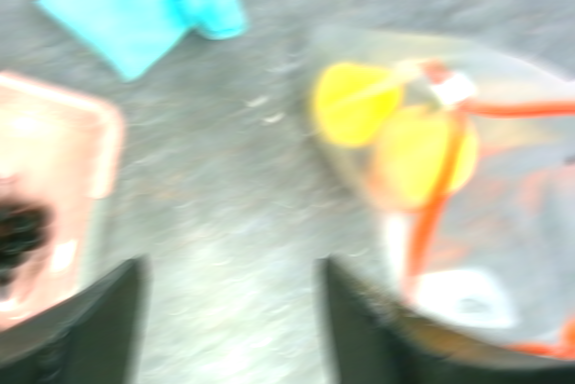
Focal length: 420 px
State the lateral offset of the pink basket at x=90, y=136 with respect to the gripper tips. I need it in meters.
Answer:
Left 0.13 m.
